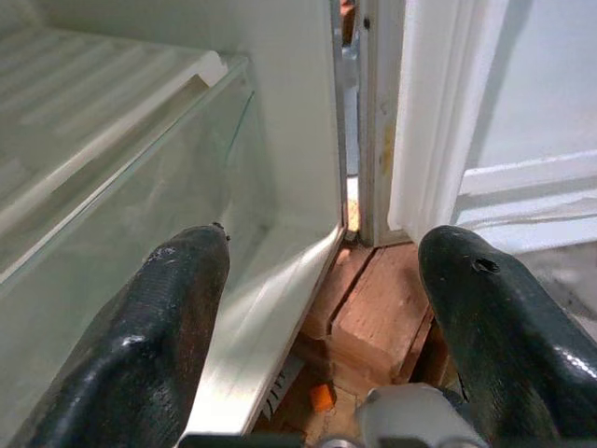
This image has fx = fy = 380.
<question>Is pixel (184, 273) located more distant from the camera compared to pixel (33, 169)? Answer yes or no.</question>
<answer>no</answer>
<question>I'm wondering how far pixel (52, 193) is from pixel (184, 273). Report lengths in centimeters. Number only.</question>
<answer>18.1</answer>
<question>How far is pixel (52, 193) from where the picture was taken, in centimeters? Number only.</question>
<answer>20.9</answer>
